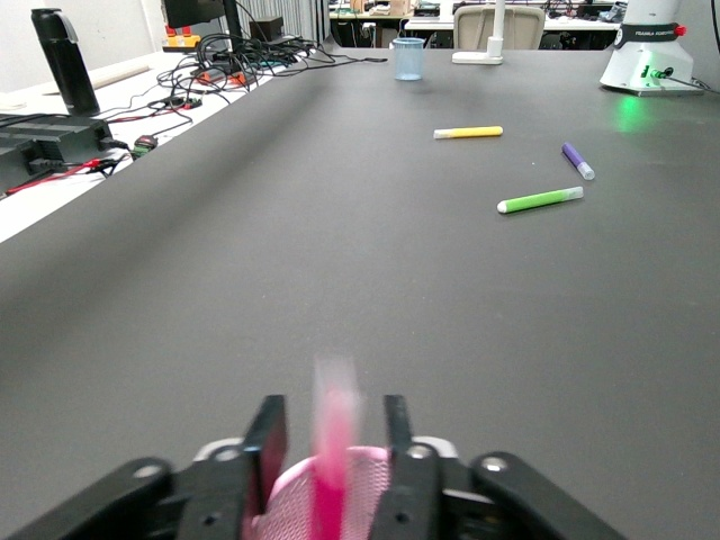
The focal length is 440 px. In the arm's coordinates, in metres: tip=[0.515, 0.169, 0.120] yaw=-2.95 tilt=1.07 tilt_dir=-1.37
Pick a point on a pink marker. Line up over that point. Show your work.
Pink marker: pixel (335, 450)
Going straight down, the gripper lands at: (340, 474)
Error right in the image ~ -0.002 m
Error up in the image ~ 0.007 m
Image right, in the arm's axes = (cos(yaw), sin(yaw)) = (cos(-2.95), sin(-2.95)) = (-0.982, -0.190)
Image up, in the arm's axes = (-sin(yaw), cos(yaw)) = (0.190, -0.982)
Move = error right * image right + error up * image up = -0.002 * (-0.982, -0.190) + 0.007 * (0.190, -0.982) = (0.003, -0.006) m
New position = tip + move = (0.515, 0.169) + (0.003, -0.006) = (0.518, 0.163) m
Distance to move = sqrt(0.003**2 + (-0.006)**2) = 0.007 m
Lined up already (within 0.02 m)? 0.007 < 0.02, so yes
